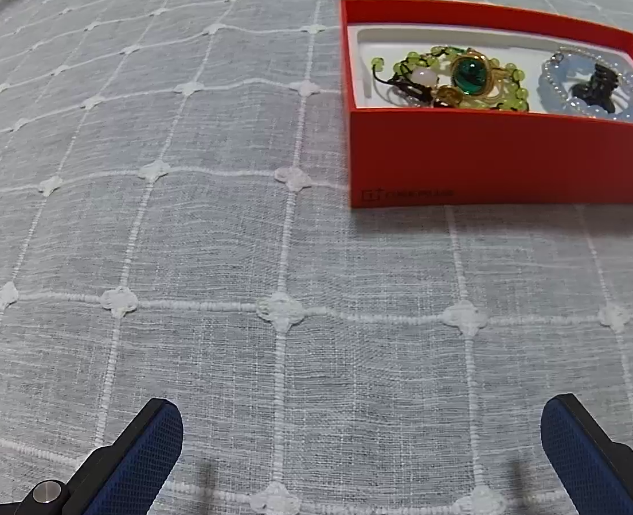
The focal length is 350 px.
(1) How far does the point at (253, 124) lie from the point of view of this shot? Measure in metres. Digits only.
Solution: 0.211
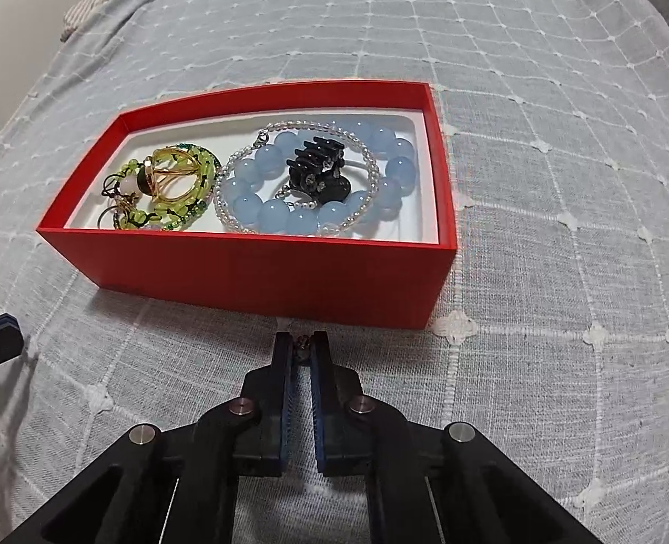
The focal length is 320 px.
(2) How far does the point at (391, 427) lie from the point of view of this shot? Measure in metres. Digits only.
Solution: 0.074
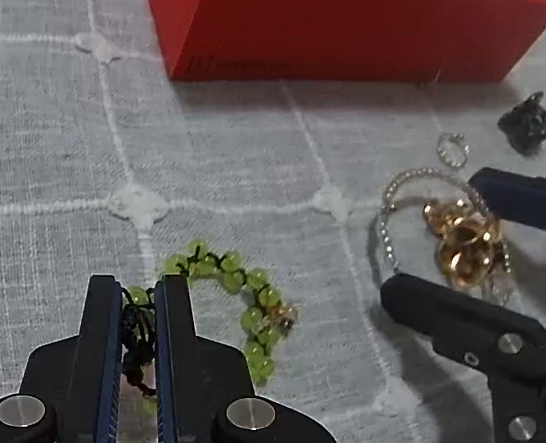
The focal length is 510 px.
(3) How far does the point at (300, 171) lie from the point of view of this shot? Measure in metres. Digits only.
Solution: 0.201
